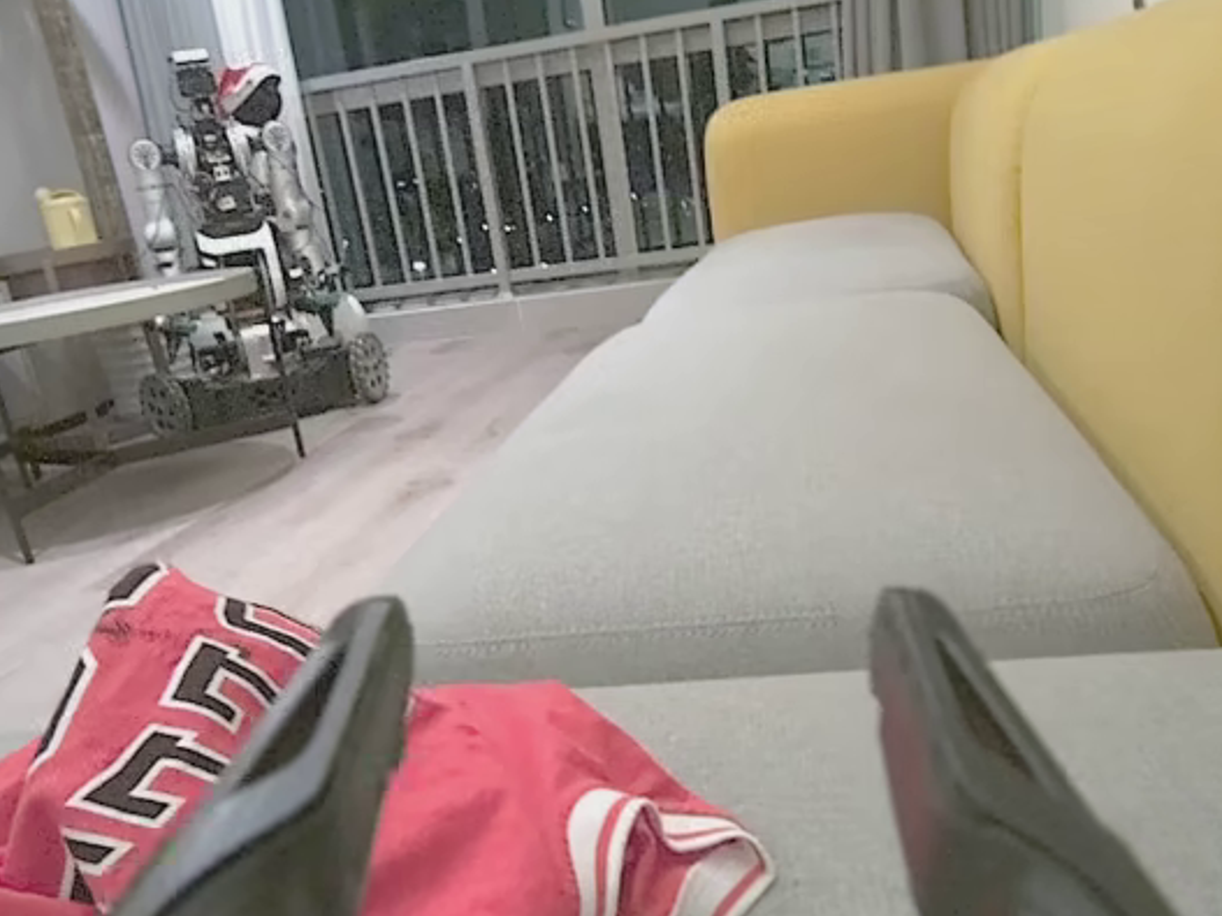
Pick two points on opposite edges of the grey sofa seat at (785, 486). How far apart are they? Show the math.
Real size: about 50.0 cm
Endpoints: (448, 509), (1103, 465)
Size in pixels = sqrt((1103 - 448)^2 + (509 - 465)^2) = 656 px
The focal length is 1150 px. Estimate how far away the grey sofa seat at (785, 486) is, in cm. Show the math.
Depth = focal length * real size / size in pixels = 1150 * 50.0 / 656 = 87.7 cm
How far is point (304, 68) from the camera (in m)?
4.253
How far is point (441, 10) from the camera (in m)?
4.116
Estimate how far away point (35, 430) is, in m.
3.109
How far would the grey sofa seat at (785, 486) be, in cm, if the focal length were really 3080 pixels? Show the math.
Depth = focal length * real size / size in pixels = 3080 * 50.0 / 656 = 234.8 cm
